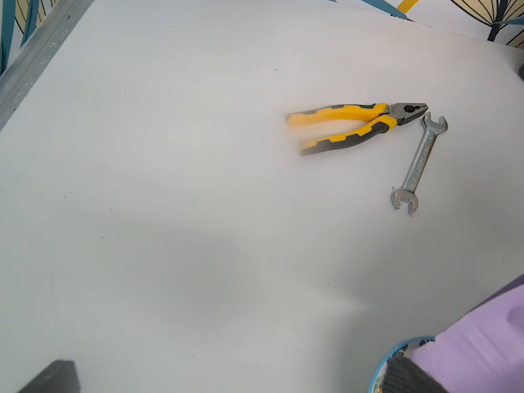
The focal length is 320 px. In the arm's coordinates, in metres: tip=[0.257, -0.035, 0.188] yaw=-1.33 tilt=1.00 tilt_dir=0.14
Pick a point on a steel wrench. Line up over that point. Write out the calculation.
Steel wrench: at (404, 194)
Going straight down, the gripper lands at: (195, 380)
Error right in the image ≈ 0.211 m
Error up in the image ≈ 0.159 m
Image right, in the arm's axes = (cos(yaw), sin(yaw)) = (cos(-1.33), sin(-1.33)) = (0.238, -0.971)
Image up, in the arm's axes = (-sin(yaw), cos(yaw)) = (0.971, 0.238)
Move = error right × image right + error up × image up = 0.211 × (0.238, -0.971) + 0.159 × (0.971, 0.238) = (0.205, -0.167) m
Goal = tip + move = (0.257, -0.035) + (0.205, -0.167) = (0.462, -0.202) m
Length of the move = √(0.205² + (-0.167)²) = 0.264 m
Lined up before the move (within 0.02 m)? 0.264 ≥ 0.02, so no
